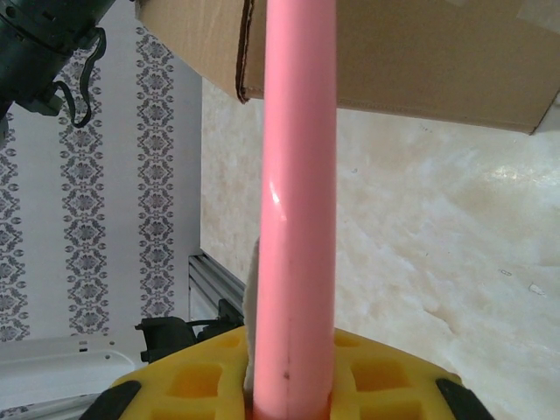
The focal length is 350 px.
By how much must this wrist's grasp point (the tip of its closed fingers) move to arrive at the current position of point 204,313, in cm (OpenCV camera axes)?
(-15.3, 16.5, 59.5)

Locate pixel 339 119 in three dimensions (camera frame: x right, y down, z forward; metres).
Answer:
(0.053, -0.084, 0.306)

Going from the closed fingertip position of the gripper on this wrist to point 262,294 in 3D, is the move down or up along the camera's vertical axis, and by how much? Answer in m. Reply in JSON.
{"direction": "up", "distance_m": 0.022}

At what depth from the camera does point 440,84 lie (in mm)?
140

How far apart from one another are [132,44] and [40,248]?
42.0 cm

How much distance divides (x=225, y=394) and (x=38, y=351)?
394mm

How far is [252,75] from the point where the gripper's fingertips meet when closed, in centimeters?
7.6

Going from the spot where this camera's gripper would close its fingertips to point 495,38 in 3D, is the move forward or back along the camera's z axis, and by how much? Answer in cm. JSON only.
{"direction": "forward", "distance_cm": 4.4}

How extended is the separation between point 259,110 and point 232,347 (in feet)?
1.308

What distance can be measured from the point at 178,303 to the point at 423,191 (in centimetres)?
67.0

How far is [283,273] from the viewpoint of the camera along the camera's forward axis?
5.6cm

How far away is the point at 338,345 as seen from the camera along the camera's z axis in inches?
3.15

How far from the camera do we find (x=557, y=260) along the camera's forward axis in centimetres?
16.7

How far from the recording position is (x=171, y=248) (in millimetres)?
748

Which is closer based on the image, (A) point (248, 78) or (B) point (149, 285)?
(A) point (248, 78)

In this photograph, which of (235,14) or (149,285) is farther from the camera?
(149,285)

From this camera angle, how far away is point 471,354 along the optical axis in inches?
8.20

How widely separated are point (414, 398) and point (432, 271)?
188 mm

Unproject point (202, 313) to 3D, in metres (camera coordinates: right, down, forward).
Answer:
(-0.157, 0.202, 0.694)

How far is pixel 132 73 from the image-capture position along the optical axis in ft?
2.159

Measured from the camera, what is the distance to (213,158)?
607mm

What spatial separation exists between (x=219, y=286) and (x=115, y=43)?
1.608ft

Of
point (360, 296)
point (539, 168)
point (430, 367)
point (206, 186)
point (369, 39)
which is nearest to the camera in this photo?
point (430, 367)

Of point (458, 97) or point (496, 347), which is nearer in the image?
point (458, 97)

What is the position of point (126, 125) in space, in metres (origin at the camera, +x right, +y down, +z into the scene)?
(-0.299, -0.172, 0.667)

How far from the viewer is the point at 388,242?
263 mm

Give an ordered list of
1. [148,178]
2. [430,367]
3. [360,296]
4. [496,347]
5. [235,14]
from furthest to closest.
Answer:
[148,178] > [360,296] > [496,347] > [235,14] > [430,367]
